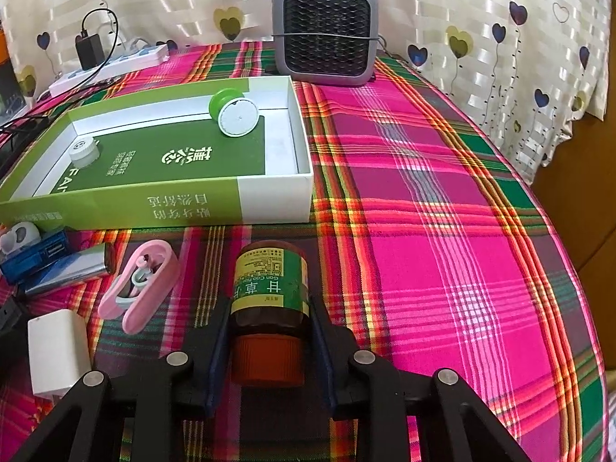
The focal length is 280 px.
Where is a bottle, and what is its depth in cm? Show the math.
Pixel: (269, 309)
Opposite edges: (231, 315), (309, 312)
Size in pixels = √((309 - 231)² + (315 - 312)²) = 78 px
Actual size ≈ 2.9 cm
Depth = focal length · actual size / size in pixels = 280 · 2.9 / 78 = 10.4 cm
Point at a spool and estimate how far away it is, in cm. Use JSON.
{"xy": [234, 113], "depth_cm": 20.1}
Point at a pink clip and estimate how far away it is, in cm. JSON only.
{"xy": [150, 274], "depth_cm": 12.8}
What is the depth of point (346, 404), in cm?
6.5
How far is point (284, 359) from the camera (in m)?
0.091
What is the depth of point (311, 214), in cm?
16.4
